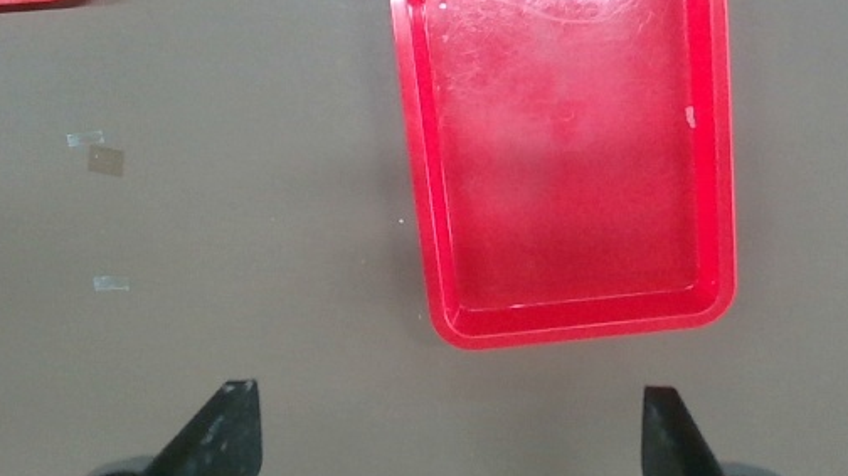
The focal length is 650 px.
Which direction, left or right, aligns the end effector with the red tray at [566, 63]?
Right.
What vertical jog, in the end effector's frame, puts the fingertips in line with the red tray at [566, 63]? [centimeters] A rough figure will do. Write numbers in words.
Up: ten centimetres.
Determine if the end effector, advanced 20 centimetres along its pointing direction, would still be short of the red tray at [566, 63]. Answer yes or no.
Yes.
